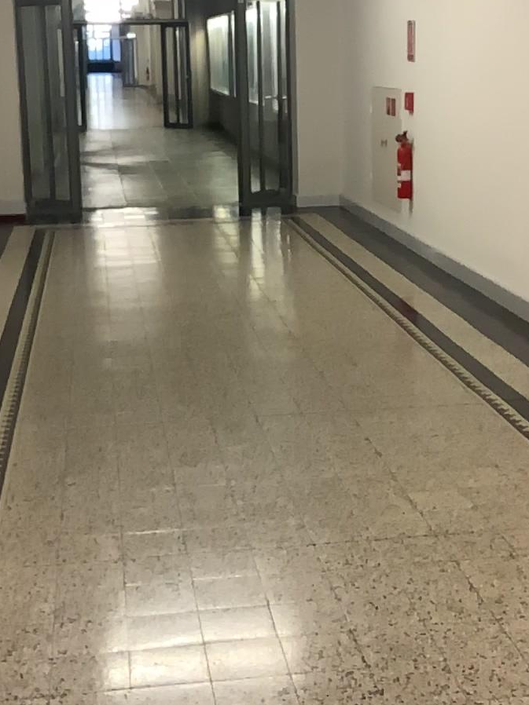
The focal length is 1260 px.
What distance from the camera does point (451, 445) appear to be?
4.92m

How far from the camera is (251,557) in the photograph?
3950 millimetres

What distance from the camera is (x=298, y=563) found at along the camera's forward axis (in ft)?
12.8

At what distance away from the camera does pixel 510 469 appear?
4649 mm

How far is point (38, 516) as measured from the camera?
4.30 m

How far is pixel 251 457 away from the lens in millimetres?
4851

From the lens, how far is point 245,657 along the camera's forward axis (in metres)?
3.33
